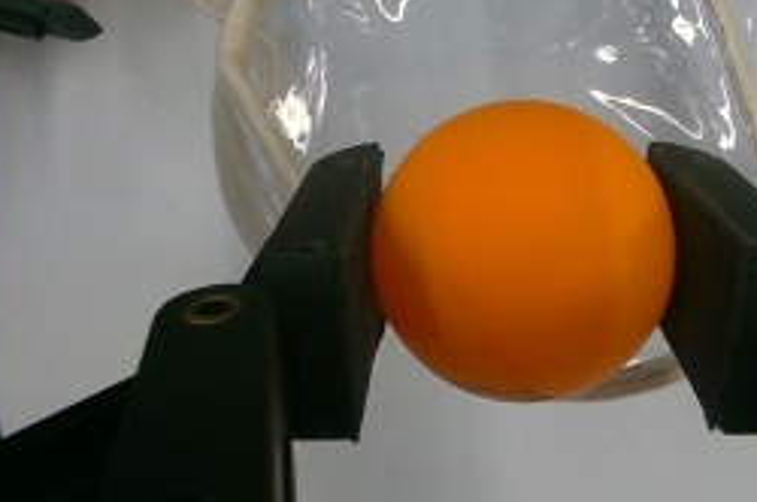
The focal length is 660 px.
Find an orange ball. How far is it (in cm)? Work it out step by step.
Location: (525, 231)
Opposite edges: (373, 249), (673, 249)
Size in pixels = 673 - 373 = 300 px
Physical size ~ 4.1 cm
Distance = focal length * physical size / size in pixels = 660 * 4.1 / 300 = 9.0 cm
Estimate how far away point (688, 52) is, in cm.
33.5
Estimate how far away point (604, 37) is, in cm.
34.0
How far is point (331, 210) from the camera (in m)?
0.09
